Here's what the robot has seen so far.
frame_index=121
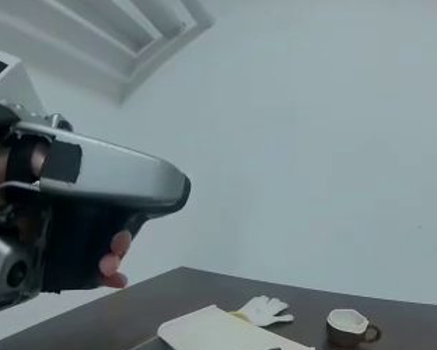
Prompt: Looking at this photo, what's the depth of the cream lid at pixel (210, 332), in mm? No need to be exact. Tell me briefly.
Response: Roughly 326 millimeters.

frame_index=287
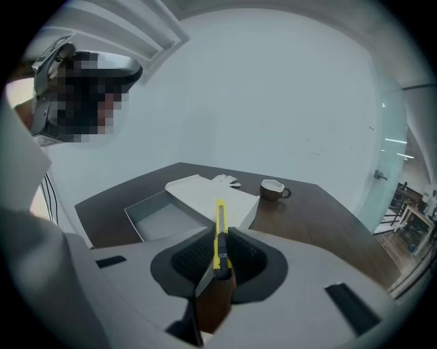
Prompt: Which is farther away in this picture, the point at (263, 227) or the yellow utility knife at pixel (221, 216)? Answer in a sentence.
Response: The point at (263, 227) is further away.

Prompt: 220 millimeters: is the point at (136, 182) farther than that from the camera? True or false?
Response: true

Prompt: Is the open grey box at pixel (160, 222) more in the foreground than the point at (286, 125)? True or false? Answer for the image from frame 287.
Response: true

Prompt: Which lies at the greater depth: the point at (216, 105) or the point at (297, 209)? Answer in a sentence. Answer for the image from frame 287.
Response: The point at (216, 105) is further.

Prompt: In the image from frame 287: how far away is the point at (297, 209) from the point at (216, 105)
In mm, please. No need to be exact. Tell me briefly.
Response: About 860 millimeters, straight-line.

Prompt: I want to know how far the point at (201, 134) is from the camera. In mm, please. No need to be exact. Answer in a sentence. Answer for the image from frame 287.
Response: I'd say 831 millimeters.

